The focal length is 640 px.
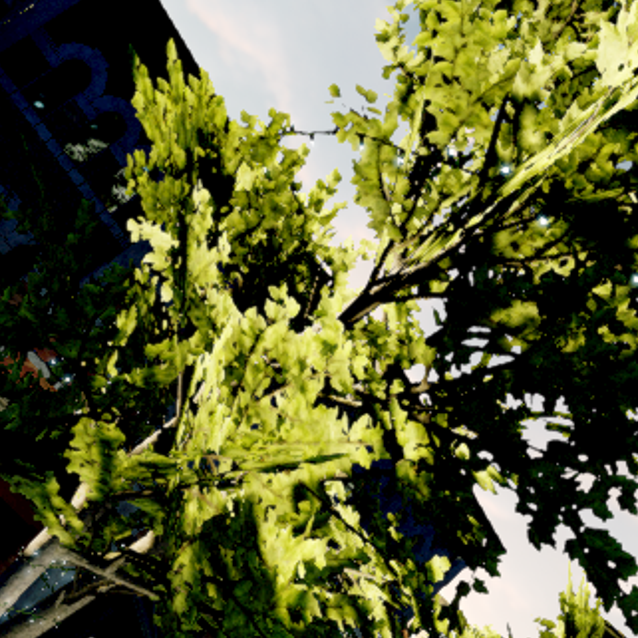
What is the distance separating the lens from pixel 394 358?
9013 mm

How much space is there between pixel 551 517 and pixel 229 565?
2.64 meters

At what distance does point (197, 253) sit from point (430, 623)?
6975 mm

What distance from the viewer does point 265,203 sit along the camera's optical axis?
7341 millimetres

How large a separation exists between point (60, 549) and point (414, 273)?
4.93 meters

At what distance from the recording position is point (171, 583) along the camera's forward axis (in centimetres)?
573

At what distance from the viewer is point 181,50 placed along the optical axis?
1012 centimetres

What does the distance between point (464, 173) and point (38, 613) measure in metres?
7.00

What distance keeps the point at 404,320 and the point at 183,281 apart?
4067mm

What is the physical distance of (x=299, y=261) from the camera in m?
8.33

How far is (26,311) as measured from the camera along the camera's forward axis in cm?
436

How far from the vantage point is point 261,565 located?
17.3 ft

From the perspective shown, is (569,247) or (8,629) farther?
(8,629)

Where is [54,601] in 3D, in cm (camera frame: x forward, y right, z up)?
(762, -324, -342)

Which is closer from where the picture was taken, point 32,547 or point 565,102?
point 32,547

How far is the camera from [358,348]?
28.8 feet

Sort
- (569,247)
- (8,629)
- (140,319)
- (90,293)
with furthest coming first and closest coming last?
(8,629) → (140,319) → (569,247) → (90,293)

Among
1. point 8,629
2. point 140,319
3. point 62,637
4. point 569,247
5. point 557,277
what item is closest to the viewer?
point 557,277

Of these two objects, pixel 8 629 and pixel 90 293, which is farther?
pixel 8 629

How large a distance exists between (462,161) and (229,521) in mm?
4956

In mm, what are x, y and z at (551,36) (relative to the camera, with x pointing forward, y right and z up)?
(7423, 2597, 3226)

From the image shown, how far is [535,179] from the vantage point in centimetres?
551

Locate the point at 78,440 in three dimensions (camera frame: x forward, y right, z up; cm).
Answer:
(589, -231, -115)
